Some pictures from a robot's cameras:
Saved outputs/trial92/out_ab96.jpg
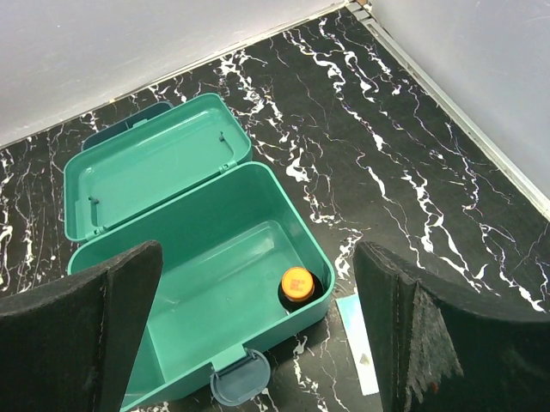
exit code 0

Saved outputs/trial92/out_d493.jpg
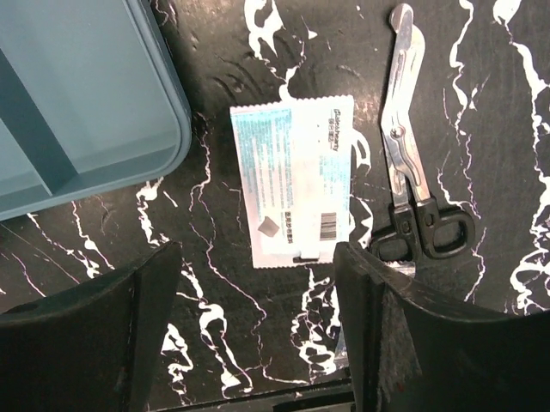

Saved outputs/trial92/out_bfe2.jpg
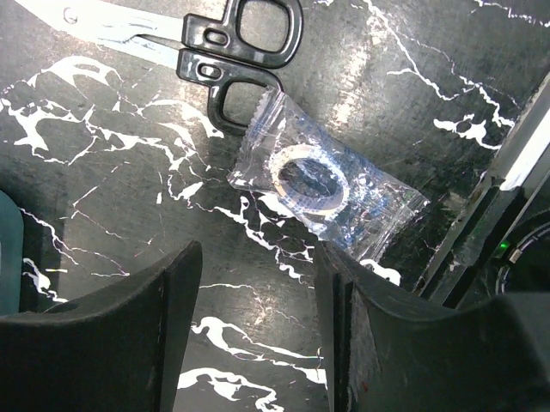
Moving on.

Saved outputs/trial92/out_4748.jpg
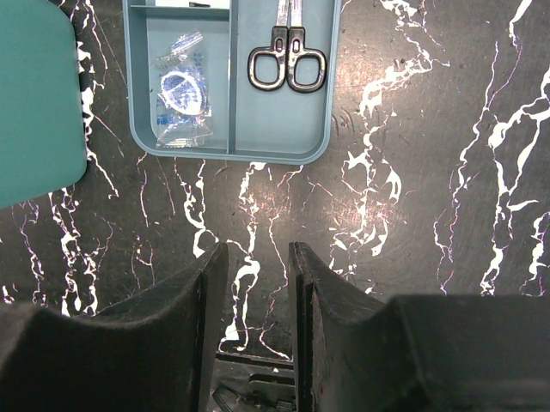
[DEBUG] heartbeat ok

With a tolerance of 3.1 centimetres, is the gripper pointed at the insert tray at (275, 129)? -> No
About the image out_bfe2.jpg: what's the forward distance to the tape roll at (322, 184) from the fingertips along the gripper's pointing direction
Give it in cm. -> 3.2 centimetres
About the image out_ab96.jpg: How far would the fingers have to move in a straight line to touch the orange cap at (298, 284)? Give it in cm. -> 16.6 centimetres
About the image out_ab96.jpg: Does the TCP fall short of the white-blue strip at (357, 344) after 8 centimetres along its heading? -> No
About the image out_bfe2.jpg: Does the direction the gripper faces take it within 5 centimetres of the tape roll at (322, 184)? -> Yes
